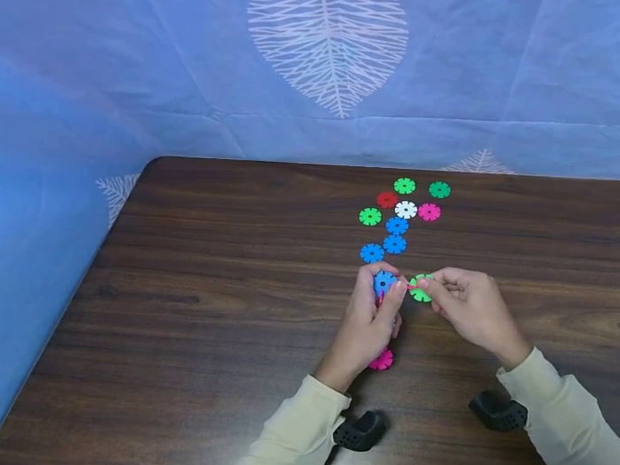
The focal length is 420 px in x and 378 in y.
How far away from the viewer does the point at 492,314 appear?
1.306 ft

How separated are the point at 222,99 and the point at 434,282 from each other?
36.8 cm

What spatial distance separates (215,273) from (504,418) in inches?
15.82

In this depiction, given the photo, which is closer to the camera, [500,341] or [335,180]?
[500,341]

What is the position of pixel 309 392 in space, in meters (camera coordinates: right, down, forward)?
(0.001, 0.170, 0.424)

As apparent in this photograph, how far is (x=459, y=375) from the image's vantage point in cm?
49.3

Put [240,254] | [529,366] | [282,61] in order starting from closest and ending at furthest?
1. [529,366]
2. [282,61]
3. [240,254]

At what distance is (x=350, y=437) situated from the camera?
422 millimetres

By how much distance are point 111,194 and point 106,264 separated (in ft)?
0.37

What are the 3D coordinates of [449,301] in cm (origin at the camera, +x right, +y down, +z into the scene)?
(14.3, 7.9, 42.7)

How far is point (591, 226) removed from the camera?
560 millimetres

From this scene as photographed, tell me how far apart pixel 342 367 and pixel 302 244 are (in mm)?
233

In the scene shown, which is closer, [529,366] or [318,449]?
[529,366]

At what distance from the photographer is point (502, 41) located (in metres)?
0.39

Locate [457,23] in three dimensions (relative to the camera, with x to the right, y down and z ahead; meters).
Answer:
(0.143, -0.226, 0.383)

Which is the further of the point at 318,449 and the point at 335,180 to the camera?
the point at 335,180

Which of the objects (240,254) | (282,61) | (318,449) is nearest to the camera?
(318,449)

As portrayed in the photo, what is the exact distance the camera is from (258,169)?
2.305 ft

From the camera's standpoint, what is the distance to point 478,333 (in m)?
0.40

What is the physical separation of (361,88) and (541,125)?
240 mm

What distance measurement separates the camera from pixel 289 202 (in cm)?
65.8

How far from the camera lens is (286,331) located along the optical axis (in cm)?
55.2

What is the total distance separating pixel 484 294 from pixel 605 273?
24.7 centimetres
